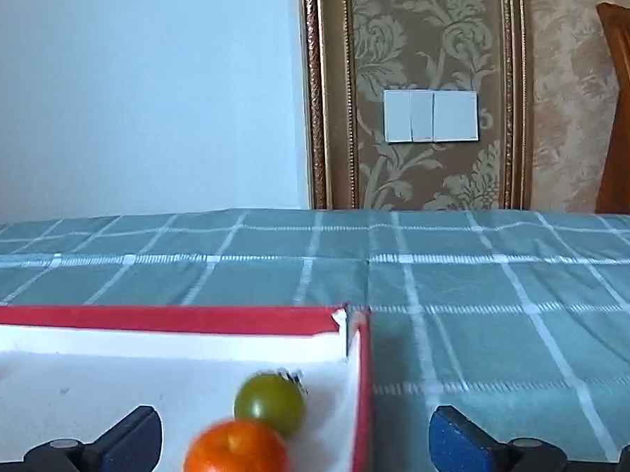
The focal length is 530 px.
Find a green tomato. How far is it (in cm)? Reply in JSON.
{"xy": [272, 399], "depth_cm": 23.8}
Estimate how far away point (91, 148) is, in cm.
85.1
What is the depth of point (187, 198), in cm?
90.8
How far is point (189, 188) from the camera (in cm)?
90.3
